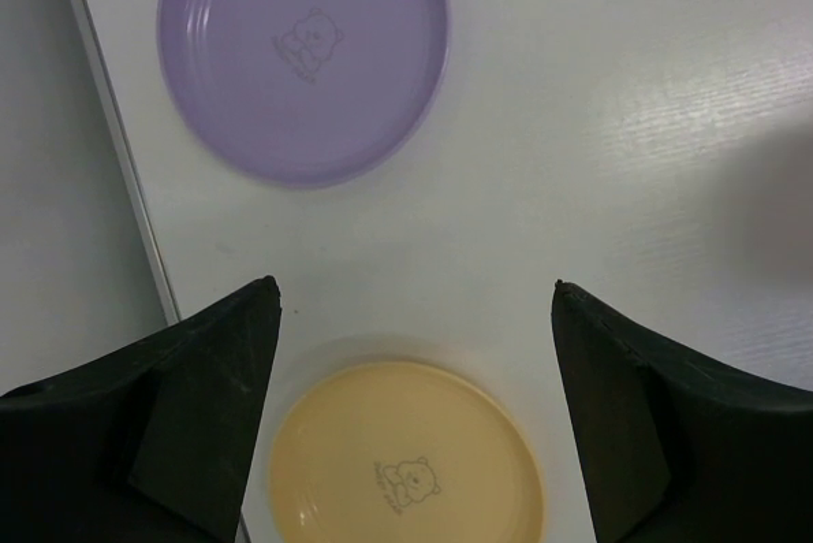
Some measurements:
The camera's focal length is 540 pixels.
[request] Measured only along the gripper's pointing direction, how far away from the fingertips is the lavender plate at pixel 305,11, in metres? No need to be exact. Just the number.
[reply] 0.26
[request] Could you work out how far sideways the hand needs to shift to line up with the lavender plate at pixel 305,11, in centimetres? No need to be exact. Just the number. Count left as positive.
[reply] 8
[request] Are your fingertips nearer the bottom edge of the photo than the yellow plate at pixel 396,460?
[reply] no
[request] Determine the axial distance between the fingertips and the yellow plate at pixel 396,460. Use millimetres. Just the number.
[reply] 39
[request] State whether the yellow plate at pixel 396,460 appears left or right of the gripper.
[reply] left
